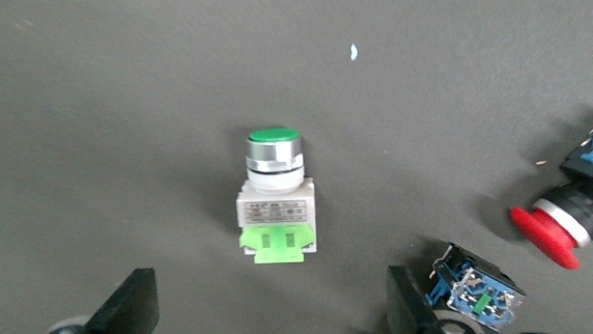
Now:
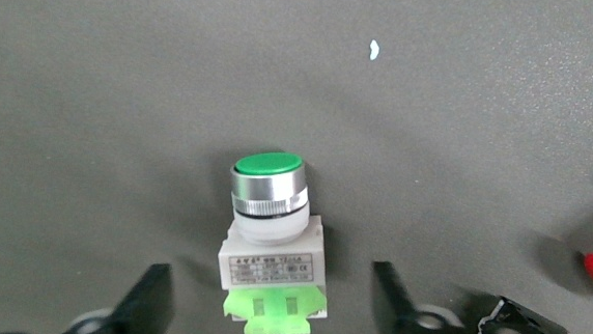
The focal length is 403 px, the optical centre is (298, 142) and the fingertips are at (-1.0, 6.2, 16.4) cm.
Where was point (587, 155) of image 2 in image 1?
[513, 133]
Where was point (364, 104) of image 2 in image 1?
[346, 93]
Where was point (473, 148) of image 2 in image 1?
[427, 127]
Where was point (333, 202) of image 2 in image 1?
[321, 167]
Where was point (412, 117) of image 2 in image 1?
[382, 103]
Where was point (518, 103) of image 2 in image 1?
[461, 93]
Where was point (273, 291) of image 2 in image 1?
[276, 228]
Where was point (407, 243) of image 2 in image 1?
[378, 199]
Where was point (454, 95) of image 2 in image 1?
[414, 87]
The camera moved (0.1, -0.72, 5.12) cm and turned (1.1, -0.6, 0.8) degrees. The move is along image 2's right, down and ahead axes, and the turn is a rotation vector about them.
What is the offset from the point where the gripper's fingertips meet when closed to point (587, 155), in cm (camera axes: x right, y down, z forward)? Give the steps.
In image 1: (513, 133)
Lens distortion: small
Without the rotation = (513, 133) rotated by (-1.1, 0.6, -0.8) degrees = (518, 138)
Disparity in x = 518 - 587 = -69 px
Pixels from centre = 518 - 298 = 220 px
Depth = (focal length × move right - pixels from centre × move ahead) / disparity = (403 × 0.1 - 220 × 5.12) / (-69) = (40.3 - 1126.4) / (-69) = -1086.1 / (-69) = 15.7 cm
Right of the camera ≈ 11.4 cm
Down from the camera ≈ 0.5 cm
From the fingertips = (right, down, depth) - fingertips = (11.4, 0.5, 15.7) - (-1.0, 6.2, 16.4) = (12.4, -5.7, -0.7) cm
Between the fingers? no
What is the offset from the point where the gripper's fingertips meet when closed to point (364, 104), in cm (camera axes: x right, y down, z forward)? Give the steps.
In image 1: (346, 93)
Lens distortion: small
Without the rotation = (346, 93) rotated by (-1.1, 0.6, -0.8) degrees = (350, 100)
Disparity in x = 350 - 364 = -14 px
Pixels from centre = 350 - 298 = 52 px
Depth = (focal length × move right - pixels from centre × move ahead) / disparity = (403 × 0.1 - 52 × 5.12) / (-14) = (40.3 - 266.24) / (-14) = -225.94 / (-14) = 16.1 cm
Right of the camera = (x - centre x) × depth / focal length = (364 - 298) × 16.1 / 403 = 2.6 cm
Down from the camera = (y - centre y) × depth / focal length = (104 - 142) × 16.1 / 403 = -1.5 cm
From the fingertips = (right, down, depth) - fingertips = (2.6, -1.5, 16.1) - (-1.0, 6.2, 16.4) = (3.6, -7.7, -0.3) cm
Between the fingers? no
